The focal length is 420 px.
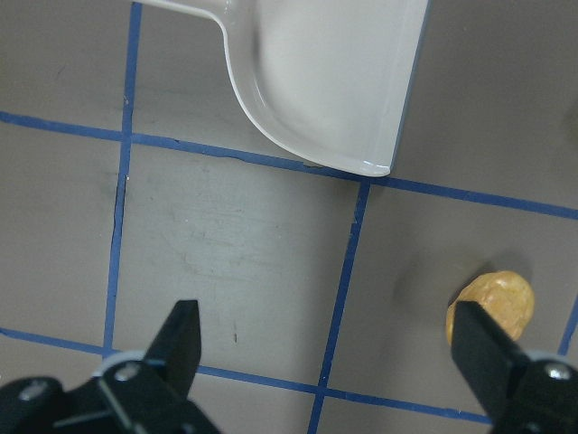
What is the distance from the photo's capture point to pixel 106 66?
1.314 ft

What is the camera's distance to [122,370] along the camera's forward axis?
0.098 metres

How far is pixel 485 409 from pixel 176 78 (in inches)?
14.90

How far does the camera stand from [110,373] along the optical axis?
9.7cm

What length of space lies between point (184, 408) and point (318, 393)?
39.3cm

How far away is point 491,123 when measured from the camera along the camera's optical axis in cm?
39.9

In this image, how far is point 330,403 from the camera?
1.461 feet

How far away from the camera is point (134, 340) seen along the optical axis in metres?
0.438

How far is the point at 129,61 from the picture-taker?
400 millimetres

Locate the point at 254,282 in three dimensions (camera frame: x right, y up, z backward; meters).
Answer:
(-0.040, -0.068, -0.428)

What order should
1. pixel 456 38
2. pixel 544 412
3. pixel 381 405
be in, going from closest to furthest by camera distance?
pixel 544 412
pixel 456 38
pixel 381 405

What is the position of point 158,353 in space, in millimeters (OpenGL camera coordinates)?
(-35, -36, -107)

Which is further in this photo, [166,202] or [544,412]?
[166,202]

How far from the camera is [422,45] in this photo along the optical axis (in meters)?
0.396

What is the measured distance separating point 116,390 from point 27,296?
419 mm

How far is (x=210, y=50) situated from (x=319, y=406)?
14.95 inches

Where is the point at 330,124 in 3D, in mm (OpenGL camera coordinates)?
(36, 89, -406)

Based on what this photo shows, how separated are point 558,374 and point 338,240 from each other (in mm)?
323

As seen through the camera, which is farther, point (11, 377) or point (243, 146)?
point (11, 377)

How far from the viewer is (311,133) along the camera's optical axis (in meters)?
0.408

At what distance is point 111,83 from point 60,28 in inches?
2.73

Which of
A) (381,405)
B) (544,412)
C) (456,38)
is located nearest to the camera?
(544,412)
